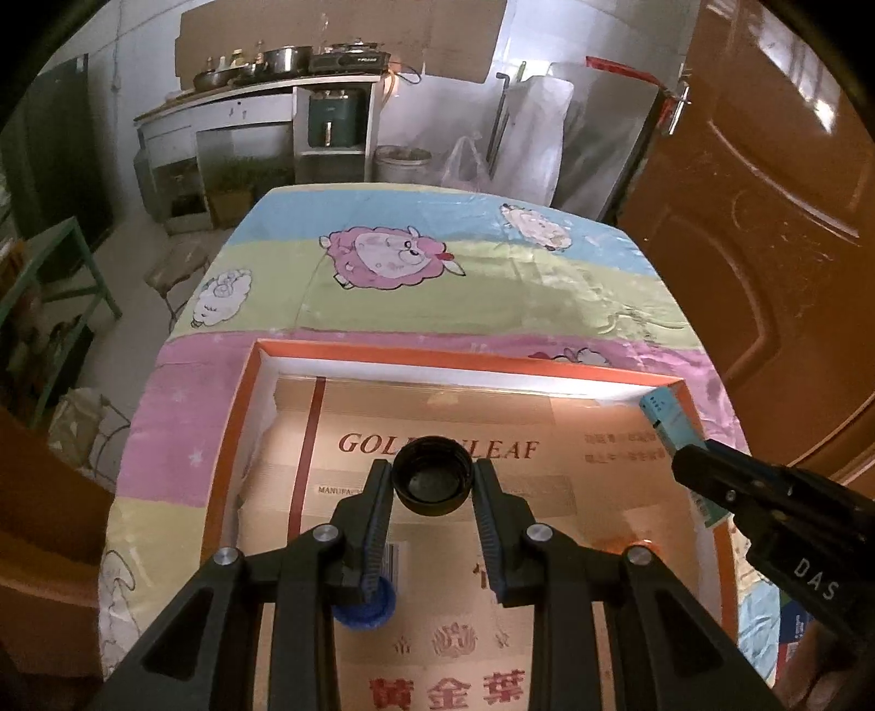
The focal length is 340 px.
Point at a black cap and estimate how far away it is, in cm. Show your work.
Location: (432, 470)
Opposite edges: (432, 436), (432, 516)
Size in pixels = 516 - 436 = 80 px
Physical size ≈ 3.1 cm
Distance from the camera = focal length * physical size / size in pixels = 340 * 3.1 / 80 = 13.2 cm
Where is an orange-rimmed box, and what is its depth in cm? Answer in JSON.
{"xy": [569, 440], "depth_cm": 19.7}
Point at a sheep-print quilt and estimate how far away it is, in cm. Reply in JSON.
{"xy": [375, 265], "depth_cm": 27.5}
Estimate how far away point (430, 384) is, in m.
0.205
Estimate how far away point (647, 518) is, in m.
0.169
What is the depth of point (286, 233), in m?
0.294
